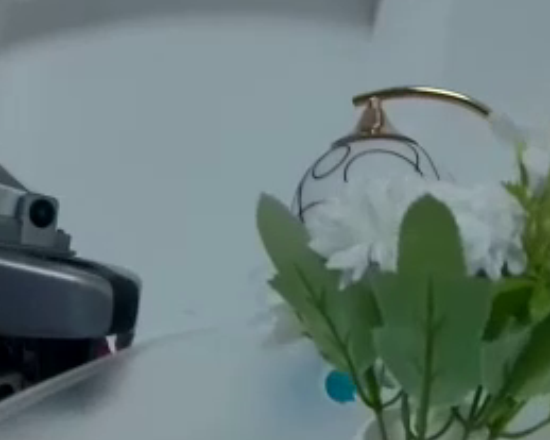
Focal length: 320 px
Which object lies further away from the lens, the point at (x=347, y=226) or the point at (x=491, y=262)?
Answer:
the point at (x=347, y=226)
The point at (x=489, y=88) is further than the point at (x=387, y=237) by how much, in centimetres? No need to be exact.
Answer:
about 14 centimeters
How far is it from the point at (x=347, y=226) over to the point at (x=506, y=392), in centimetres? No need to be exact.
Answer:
about 8 centimeters
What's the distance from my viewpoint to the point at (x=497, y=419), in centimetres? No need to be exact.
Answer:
about 8 centimeters
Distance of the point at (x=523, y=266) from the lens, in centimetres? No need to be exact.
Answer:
about 7 centimeters
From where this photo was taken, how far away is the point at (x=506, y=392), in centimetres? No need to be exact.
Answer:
about 7 centimeters
